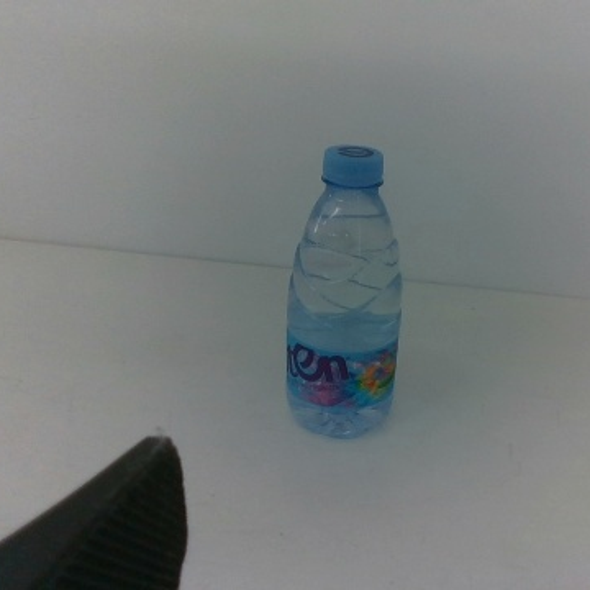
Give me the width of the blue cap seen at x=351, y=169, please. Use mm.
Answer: 21 mm
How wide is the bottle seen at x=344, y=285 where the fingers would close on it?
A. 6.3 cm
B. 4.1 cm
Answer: A. 6.3 cm
